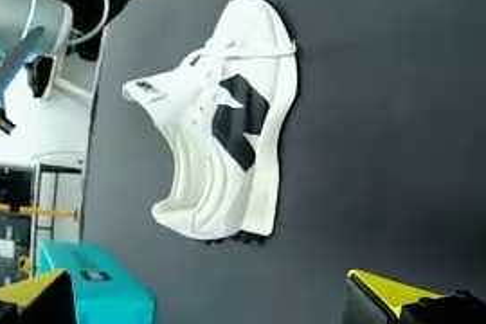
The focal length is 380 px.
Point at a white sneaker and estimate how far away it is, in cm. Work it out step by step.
Position in the image: (220, 107)
Endpoints: (206, 44), (224, 237)
Size in the image = √((224 − 206)² + (237 − 44)²) = 194 px
True size ≈ 21.1 cm
Depth = focal length × true size / size in the image = 380 × 21.1 / 194 = 41.3 cm
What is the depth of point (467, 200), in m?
0.229
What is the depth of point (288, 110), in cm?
41.3
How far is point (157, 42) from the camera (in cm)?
78.8
